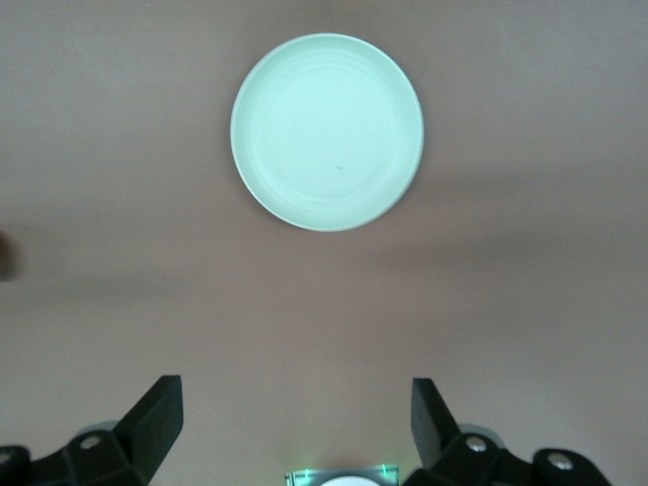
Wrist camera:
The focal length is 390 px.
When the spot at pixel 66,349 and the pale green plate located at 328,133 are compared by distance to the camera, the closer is the pale green plate located at 328,133.
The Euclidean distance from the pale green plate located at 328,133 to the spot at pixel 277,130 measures 0.062 m.
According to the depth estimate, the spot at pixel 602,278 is 0.558 m from the camera.
